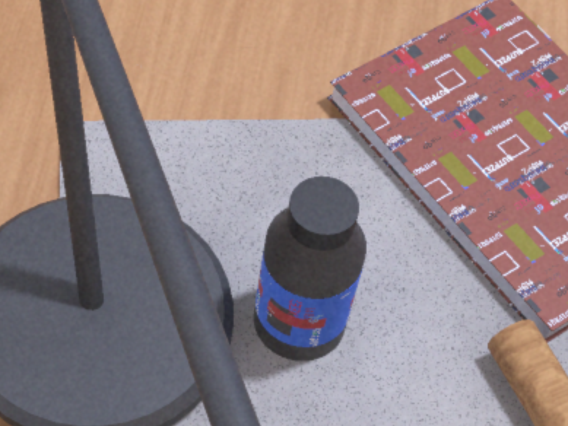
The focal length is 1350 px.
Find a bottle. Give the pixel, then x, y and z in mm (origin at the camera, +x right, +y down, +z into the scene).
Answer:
(310,270), at (11, 25, 591)

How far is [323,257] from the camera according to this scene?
58.7 cm

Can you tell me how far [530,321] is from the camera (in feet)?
2.138

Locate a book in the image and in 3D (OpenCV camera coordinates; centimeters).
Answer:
[527,164], at (12.6, -2.5, 71.4)

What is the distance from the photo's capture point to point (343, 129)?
733mm

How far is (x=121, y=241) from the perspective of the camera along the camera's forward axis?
66.1cm

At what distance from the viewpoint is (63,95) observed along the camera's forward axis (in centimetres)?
55.2

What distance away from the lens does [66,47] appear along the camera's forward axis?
53.7 centimetres

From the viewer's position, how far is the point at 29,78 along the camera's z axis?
737mm

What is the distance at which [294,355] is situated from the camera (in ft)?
2.132
